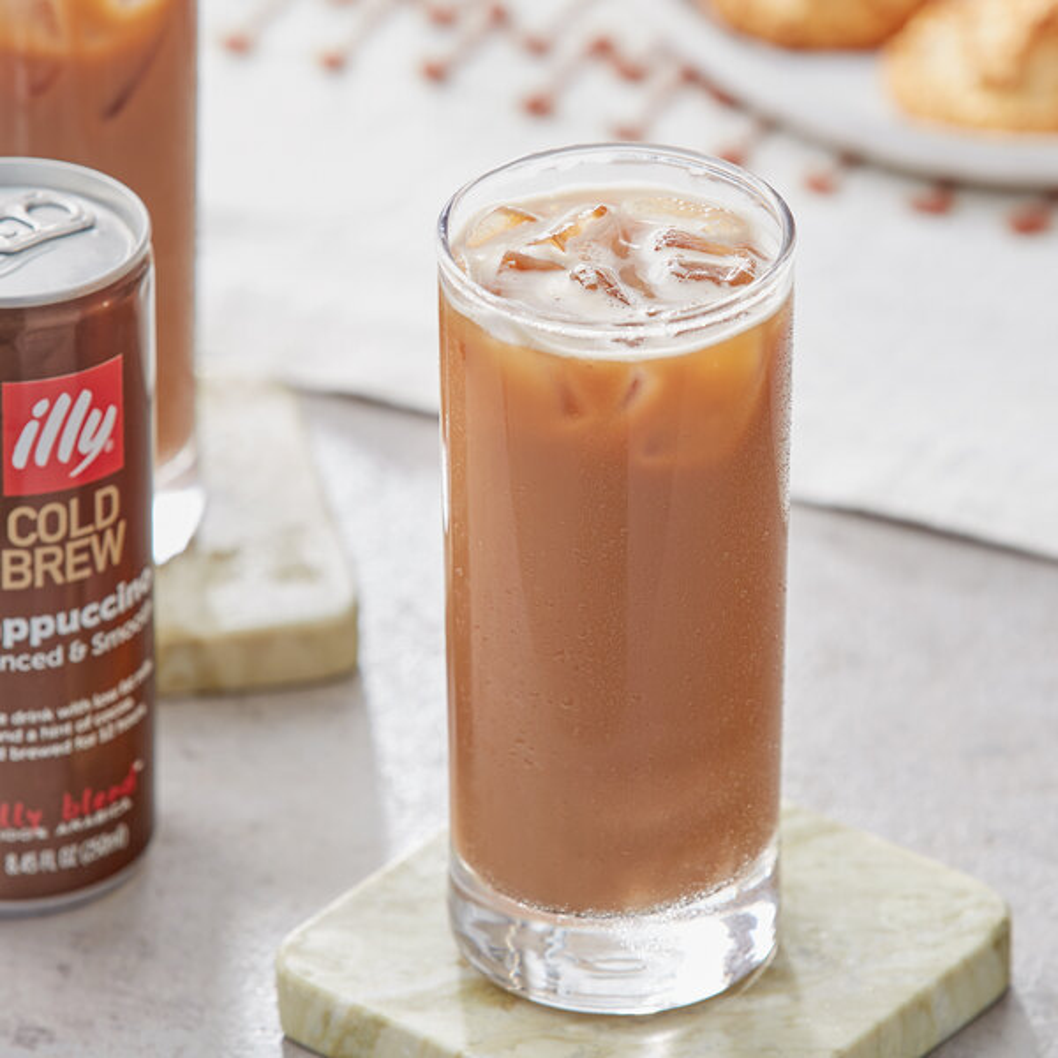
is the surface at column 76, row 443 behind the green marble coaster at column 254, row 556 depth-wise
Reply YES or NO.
NO
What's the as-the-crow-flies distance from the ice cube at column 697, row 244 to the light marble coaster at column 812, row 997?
15.7 cm
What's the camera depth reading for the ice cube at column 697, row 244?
72.9 cm
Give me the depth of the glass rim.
70.0 cm
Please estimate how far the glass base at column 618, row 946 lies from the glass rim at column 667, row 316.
13.6 cm
